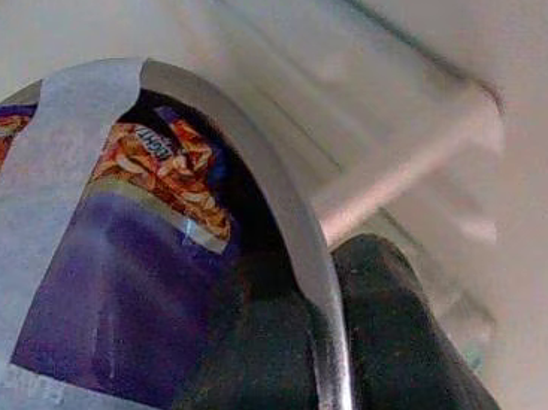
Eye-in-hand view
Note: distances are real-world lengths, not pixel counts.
From the spot at (153, 386), how far is the spot at (226, 163)? 4.1 cm
How far does the spot at (279, 173) sit from the spot at (35, 166)? 5.1 cm
How far does the spot at (279, 173) lie from the point of view of this shot? 9.7 cm
Checking: how far is the spot at (61, 245) from my camera right now? 10.4 cm
Report the depth value at the spot at (35, 166). 11.6 cm
Check: the spot at (12, 366) nearer than 5 cm to camera? Reply YES or NO. NO
Say the depth of the spot at (153, 386). 9.8 cm
